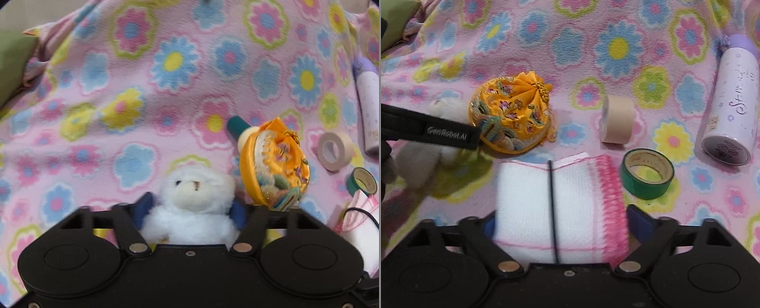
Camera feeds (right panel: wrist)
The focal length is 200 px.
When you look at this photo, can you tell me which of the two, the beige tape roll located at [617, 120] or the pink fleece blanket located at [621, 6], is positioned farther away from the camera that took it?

pink fleece blanket

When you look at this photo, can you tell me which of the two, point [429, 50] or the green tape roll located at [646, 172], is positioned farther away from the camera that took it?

point [429, 50]

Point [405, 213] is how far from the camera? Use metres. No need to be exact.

0.13

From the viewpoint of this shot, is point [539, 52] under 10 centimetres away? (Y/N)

N

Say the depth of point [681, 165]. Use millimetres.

198

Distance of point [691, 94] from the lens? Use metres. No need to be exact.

0.25

